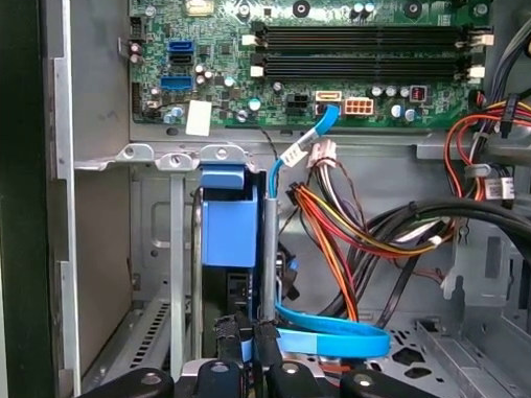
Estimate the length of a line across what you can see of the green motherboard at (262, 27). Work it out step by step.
Physical size ≈ 24.0 cm
Endpoints: (132, 27), (486, 27)
Size in the image = 486 - 132 = 354 px
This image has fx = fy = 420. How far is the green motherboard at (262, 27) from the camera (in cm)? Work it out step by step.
Distance = focal length * physical size / size in the image = 420 * 24.0 / 354 = 28.5 cm
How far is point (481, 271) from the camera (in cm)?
25.6
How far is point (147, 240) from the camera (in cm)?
33.0
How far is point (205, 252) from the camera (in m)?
0.165
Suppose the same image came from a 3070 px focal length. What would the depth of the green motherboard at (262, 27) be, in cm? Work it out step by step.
Distance = focal length * physical size / size in the image = 3070 * 24.0 / 354 = 208.1 cm
